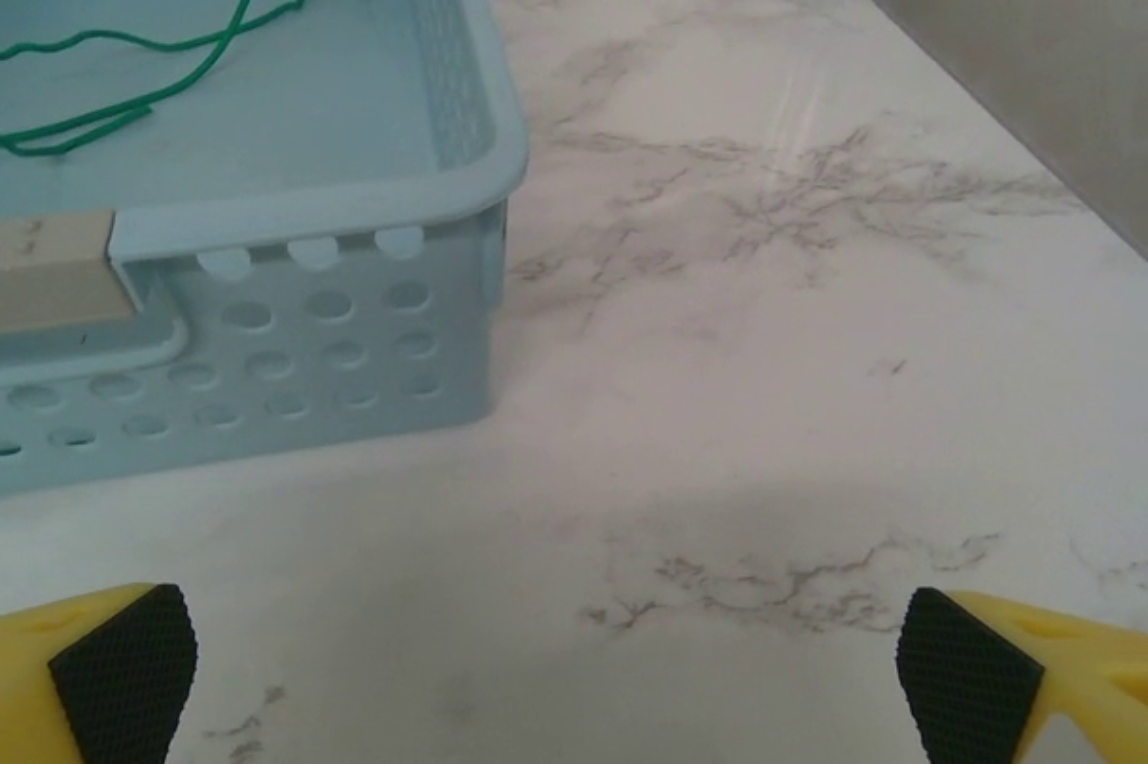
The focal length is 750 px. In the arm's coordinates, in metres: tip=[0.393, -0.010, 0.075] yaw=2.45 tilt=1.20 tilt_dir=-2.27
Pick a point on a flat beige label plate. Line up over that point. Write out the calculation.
Flat beige label plate: at (23, 277)
Going straight down, the gripper lands at: (541, 756)
Offset right in the picture ≈ -0.075 m
Offset up in the picture ≈ 0.040 m
Picture right, in the arm's axes = (cos(yaw), sin(yaw)) = (cos(2.45), sin(2.45)) = (-0.770, 0.638)
Picture up, in the arm's axes = (-sin(yaw), cos(yaw)) = (-0.638, -0.770)
Move = offset right × picture right + offset up × picture up = -0.075 × (-0.770, 0.638) + 0.040 × (-0.638, -0.770) = (0.032, -0.079) m
Goal = tip + move = (0.393, -0.010) + (0.032, -0.079) = (0.425, -0.089) m
Length of the move = √(0.032² + (-0.079)²) = 0.085 m
Lined up to begin with (within 0.02 m)? 0.085 ≥ 0.02, so no
